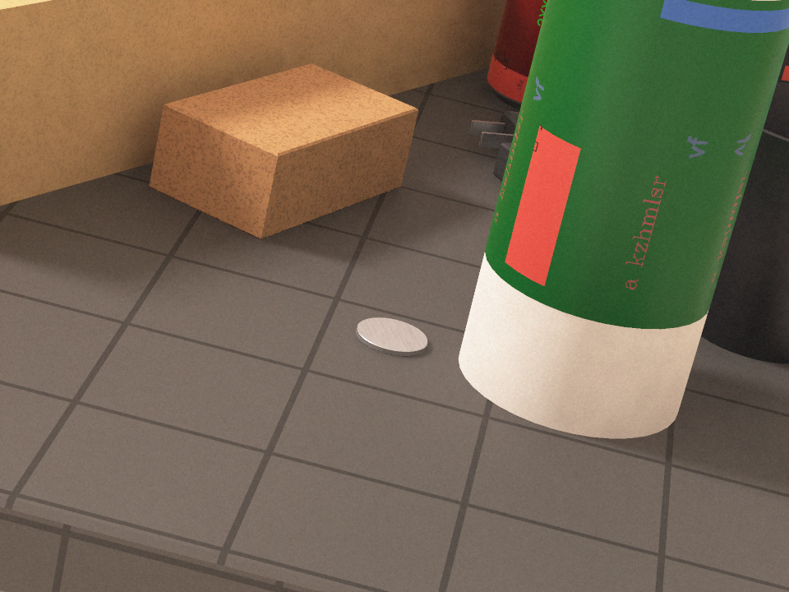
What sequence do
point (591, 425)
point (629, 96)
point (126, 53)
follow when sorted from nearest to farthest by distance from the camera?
point (629, 96)
point (591, 425)
point (126, 53)

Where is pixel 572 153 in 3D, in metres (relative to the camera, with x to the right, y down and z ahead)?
(0.055, -0.044, 0.687)

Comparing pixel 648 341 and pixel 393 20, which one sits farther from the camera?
pixel 393 20

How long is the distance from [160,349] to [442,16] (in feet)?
1.076

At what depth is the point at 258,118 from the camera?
0.820 meters

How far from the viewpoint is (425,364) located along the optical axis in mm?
741

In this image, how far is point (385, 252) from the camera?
0.820 meters

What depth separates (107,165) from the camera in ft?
2.714

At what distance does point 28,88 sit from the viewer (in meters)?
0.771

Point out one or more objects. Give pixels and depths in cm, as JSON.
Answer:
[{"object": "coin", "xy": [391, 336], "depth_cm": 75.0}]

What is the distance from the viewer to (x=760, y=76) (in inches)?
26.78

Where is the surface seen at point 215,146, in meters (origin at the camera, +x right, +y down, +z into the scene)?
(-0.064, -0.054, 0.806)

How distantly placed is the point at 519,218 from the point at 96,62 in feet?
0.593

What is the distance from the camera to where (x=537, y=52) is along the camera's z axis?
70.2cm

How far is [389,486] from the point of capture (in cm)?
66.1

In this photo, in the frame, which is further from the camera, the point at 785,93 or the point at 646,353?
the point at 785,93

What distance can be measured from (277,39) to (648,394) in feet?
0.822
